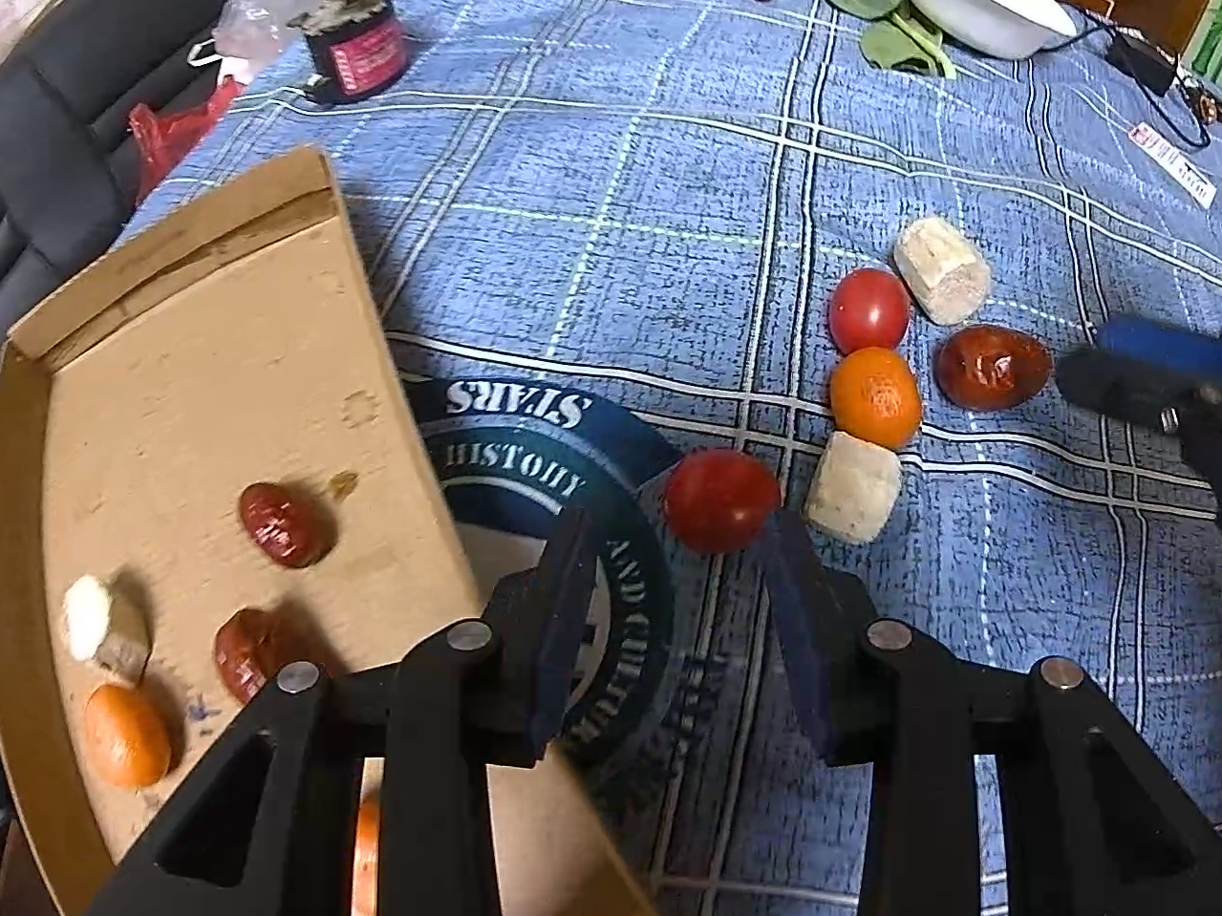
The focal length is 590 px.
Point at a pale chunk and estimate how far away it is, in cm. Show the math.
Position in the image: (853, 489)
Edges: (836, 537), (872, 444)
Size in the image = √((872 - 836)² + (537 - 444)²) = 100 px
True size ≈ 2.8 cm
Distance from the camera = focal length × true size / size in the image = 590 × 2.8 / 100 = 16.5 cm
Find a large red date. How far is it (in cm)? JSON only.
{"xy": [992, 368], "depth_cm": 17.9}
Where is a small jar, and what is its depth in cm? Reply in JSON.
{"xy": [356, 48], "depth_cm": 25.8}
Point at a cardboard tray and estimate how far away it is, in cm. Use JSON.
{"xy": [182, 339], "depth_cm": 18.8}
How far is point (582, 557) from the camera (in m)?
0.102
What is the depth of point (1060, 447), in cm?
18.7
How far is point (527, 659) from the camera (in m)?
0.075
